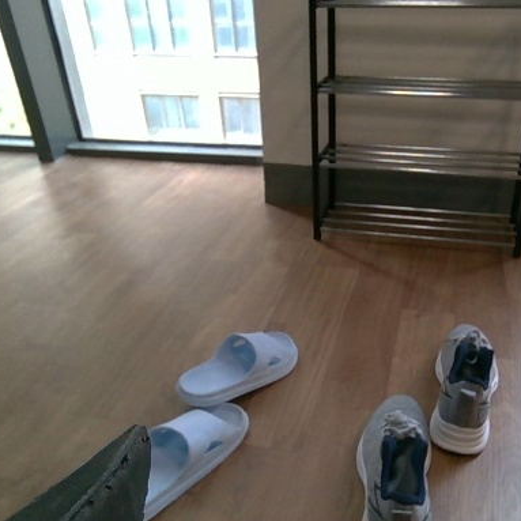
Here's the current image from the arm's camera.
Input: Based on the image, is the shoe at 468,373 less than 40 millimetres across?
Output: no
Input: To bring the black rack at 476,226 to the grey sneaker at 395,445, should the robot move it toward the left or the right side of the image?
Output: left
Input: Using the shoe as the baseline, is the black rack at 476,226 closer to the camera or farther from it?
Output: farther
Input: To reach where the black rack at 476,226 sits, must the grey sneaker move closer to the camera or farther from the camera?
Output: farther
